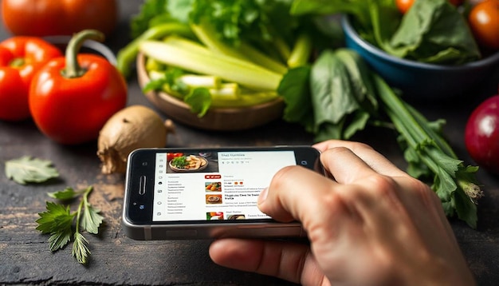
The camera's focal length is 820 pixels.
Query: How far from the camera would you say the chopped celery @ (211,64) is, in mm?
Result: 746 mm
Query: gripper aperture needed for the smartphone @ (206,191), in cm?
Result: 6.6 cm
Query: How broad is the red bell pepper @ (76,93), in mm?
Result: 98 mm
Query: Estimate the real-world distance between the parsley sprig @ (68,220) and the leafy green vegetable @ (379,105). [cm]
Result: 29.3 cm
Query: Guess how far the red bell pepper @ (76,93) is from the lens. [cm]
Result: 68.5 cm
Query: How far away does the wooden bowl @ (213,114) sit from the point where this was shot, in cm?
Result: 72.3 cm
